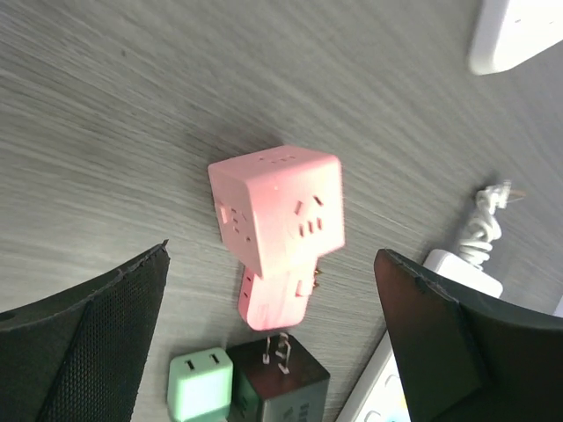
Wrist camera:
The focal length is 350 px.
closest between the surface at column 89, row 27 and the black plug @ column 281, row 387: surface at column 89, row 27
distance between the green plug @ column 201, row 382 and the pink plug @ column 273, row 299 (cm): 7
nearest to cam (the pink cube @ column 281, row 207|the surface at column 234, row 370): pink cube @ column 281, row 207
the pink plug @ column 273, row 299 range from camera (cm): 25
